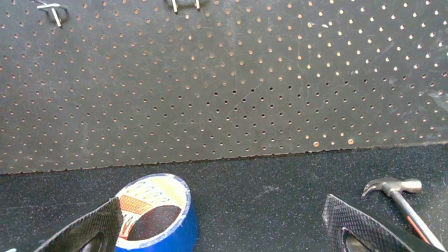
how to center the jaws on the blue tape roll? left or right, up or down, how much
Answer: Depth aside, aligning with the blue tape roll needs a move of 0.043 m to the left and 0.112 m down.
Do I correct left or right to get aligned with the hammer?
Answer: With the gripper as reference, the hammer sits to the right.
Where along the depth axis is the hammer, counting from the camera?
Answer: The hammer appears at a camera distance of 0.263 m.
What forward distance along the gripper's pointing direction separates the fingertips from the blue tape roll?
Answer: The approach depth from the fingertips to the blue tape roll is about 0.059 m.
